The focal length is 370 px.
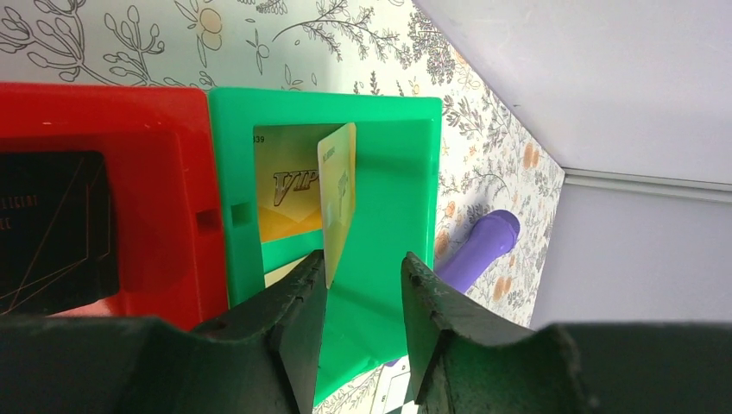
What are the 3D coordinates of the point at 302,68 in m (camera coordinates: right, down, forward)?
(-0.037, -0.081, 0.211)

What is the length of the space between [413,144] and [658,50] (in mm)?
231

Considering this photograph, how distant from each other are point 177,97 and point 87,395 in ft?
0.248

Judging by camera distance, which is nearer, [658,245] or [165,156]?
[165,156]

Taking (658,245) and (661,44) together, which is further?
(658,245)

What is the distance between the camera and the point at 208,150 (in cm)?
9.6

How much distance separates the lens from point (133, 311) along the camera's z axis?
13.9 centimetres

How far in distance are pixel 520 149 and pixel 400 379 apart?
342 millimetres

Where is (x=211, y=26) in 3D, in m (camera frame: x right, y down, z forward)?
(-0.071, -0.084, 0.168)

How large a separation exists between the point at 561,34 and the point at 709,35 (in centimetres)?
8.9

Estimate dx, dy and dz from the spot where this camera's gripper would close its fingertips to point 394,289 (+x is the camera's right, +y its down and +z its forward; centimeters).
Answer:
(1.7, 2.7, 6.6)

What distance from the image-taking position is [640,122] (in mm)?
418

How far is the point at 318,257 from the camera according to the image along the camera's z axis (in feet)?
0.427

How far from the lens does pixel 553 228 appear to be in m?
0.761

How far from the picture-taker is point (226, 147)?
100 mm

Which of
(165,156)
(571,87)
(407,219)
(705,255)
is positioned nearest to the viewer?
(165,156)

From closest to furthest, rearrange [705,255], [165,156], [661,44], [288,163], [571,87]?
1. [165,156]
2. [288,163]
3. [661,44]
4. [571,87]
5. [705,255]

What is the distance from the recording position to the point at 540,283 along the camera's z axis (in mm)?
762

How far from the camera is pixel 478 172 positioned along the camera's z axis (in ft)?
1.374

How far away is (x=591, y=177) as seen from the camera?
71.9 centimetres

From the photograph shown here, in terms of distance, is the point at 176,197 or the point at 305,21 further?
the point at 305,21

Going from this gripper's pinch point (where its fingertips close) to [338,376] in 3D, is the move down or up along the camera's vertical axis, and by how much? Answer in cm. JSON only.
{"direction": "down", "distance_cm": 7.9}

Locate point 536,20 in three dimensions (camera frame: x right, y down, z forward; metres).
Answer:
(0.126, -0.142, 0.274)

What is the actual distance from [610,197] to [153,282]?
2.627 ft

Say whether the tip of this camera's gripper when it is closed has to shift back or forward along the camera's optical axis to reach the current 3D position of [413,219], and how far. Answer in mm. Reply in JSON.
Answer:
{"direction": "forward", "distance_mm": 47}

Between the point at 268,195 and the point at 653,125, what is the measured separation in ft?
1.494

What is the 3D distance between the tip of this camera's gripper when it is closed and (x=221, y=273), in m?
0.058
